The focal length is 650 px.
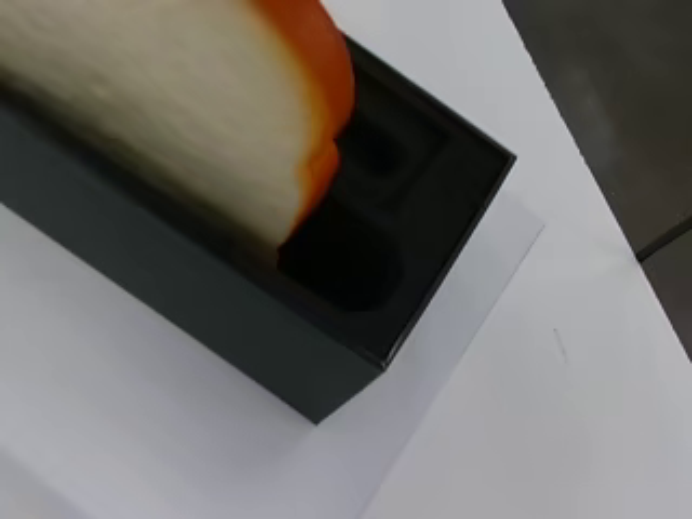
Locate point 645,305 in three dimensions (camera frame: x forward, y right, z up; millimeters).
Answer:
(447, 200, -32)

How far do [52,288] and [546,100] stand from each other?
15.64 inches

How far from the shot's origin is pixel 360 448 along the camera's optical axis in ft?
0.774

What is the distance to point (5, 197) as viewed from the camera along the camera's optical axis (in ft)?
0.741

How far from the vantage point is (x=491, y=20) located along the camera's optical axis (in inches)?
20.71

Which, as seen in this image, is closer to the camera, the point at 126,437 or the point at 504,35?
the point at 126,437

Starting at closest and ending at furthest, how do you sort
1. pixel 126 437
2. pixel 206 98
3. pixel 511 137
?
1. pixel 206 98
2. pixel 126 437
3. pixel 511 137

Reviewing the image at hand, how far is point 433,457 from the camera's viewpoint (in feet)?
1.150

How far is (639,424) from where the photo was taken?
0.403 metres

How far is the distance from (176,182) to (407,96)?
84 millimetres

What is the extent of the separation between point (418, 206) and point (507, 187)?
0.266m

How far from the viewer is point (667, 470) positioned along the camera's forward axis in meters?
0.395

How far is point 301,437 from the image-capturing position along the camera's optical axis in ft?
0.756

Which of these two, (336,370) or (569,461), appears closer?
(336,370)

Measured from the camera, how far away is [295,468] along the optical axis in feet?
0.740

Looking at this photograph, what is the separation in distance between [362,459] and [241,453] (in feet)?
0.142

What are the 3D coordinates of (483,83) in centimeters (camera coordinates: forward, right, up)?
(48.9, 9.9, 13.1)

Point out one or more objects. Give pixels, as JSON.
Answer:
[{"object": "bread", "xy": [182, 96]}]
